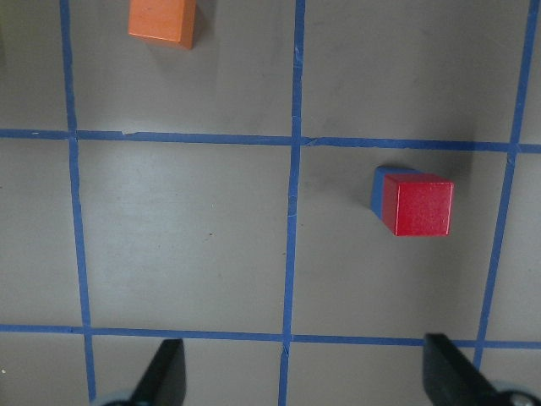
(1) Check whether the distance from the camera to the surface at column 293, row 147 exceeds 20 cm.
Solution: Yes
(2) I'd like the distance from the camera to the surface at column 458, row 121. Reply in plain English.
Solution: 42.6 cm from the camera.
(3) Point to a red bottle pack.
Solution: There isn't a red bottle pack in this view.
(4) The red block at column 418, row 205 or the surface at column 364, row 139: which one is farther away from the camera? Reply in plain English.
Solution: That's the surface at column 364, row 139.
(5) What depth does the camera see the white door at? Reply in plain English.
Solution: I can't tell, because I don't see any white door.
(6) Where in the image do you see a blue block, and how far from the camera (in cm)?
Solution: column 378, row 190, 41.9 cm
